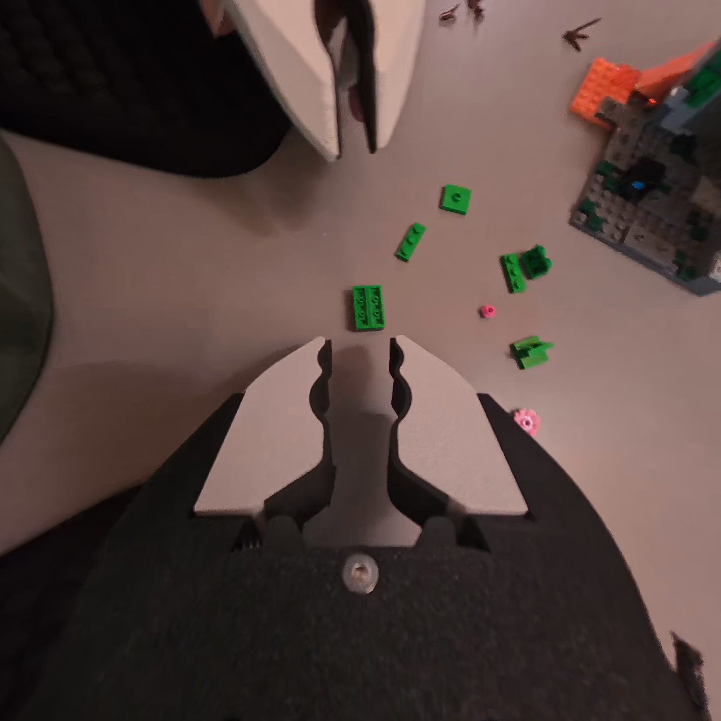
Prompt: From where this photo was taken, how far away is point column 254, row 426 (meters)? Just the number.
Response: 0.082

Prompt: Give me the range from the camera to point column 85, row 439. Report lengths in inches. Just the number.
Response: 5.8

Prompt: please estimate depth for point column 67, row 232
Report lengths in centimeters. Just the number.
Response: 16.4

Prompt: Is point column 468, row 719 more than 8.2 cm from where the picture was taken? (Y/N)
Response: N.

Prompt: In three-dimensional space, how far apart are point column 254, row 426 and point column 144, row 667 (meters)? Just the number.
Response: 0.048

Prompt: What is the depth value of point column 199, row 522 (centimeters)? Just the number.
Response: 6.0

